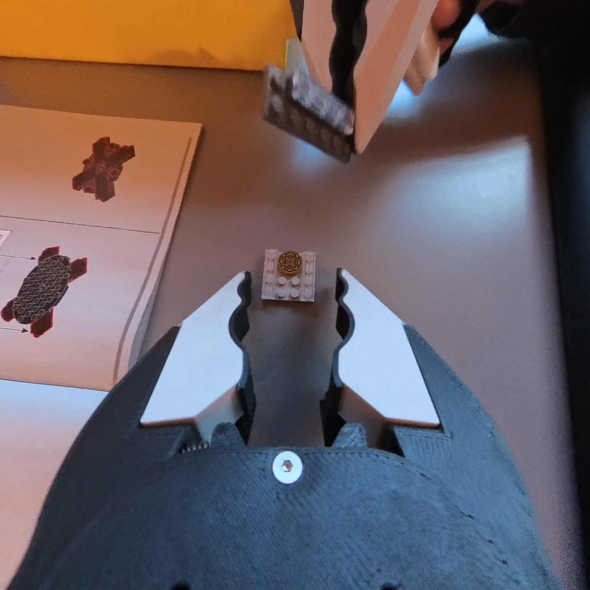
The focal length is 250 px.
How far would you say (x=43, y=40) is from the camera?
0.197 metres

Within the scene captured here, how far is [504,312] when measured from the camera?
0.508 feet

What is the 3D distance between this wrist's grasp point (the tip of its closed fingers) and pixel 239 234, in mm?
48

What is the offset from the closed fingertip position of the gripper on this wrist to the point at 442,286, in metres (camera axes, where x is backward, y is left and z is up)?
(-0.007, -0.096, -0.009)

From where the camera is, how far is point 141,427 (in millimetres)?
61

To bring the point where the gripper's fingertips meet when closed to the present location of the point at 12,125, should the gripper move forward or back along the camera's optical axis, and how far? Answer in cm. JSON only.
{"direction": "forward", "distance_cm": 3.8}

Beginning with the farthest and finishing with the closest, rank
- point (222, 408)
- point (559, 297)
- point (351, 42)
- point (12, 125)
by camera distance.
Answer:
1. point (12, 125)
2. point (559, 297)
3. point (351, 42)
4. point (222, 408)

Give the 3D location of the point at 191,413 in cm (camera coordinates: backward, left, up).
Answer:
(-6.4, 2.7, -3.1)

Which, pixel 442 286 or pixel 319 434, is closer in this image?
pixel 319 434

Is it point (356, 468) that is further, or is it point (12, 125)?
point (12, 125)

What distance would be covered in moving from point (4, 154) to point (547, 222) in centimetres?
39.5

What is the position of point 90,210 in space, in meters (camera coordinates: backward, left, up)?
(-0.170, 0.140, 0.058)

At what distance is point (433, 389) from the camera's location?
0.069m

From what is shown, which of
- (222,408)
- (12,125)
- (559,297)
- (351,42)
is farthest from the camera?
(12,125)

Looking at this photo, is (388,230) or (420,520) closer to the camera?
(420,520)

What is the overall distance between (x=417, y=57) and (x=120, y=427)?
18.4cm

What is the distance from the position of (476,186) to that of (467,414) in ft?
0.607

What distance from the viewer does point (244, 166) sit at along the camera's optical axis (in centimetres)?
18.4

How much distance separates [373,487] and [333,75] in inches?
5.78

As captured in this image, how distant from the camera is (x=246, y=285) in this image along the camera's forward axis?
0.402 ft

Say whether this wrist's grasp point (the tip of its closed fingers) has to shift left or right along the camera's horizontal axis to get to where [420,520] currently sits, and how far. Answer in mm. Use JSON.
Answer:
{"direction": "right", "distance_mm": 22}

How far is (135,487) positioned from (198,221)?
155 mm

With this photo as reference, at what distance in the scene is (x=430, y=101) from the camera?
20.6 centimetres

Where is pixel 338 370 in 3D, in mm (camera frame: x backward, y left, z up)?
(-75, -13, -23)

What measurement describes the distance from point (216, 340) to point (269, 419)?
7.3 cm

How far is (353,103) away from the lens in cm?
10.5

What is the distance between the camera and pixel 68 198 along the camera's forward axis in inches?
6.81
